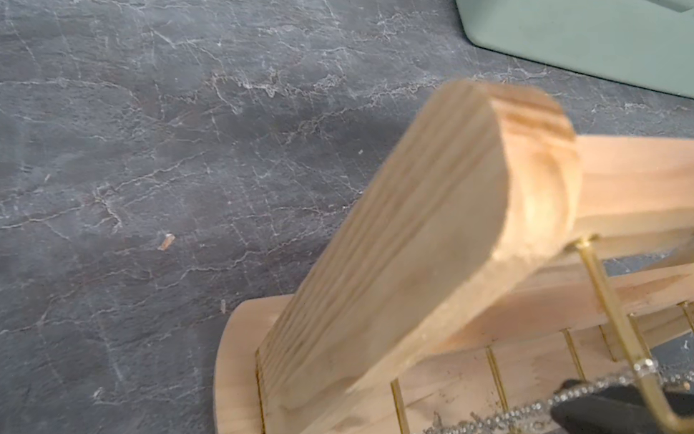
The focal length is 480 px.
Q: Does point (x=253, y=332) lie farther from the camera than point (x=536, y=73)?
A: No.
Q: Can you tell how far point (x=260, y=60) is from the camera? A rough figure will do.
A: Point (x=260, y=60) sits 31 centimeters from the camera.
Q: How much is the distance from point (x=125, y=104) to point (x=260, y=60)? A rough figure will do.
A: The distance separating point (x=125, y=104) and point (x=260, y=60) is roughly 8 centimeters.
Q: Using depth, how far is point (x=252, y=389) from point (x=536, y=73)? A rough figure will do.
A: distance from point (x=252, y=389) to point (x=536, y=73) is roughly 33 centimeters
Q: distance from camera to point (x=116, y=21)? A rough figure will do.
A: The distance between the camera and point (x=116, y=21) comes out to 29 centimeters.
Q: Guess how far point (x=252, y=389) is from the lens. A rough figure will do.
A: Point (x=252, y=389) has a depth from the camera of 21 centimeters.
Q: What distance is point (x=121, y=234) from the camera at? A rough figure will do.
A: From the lens, point (x=121, y=234) is about 24 centimeters away.
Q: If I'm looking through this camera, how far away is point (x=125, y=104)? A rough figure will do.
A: The distance from the camera to point (x=125, y=104) is 27 centimeters.
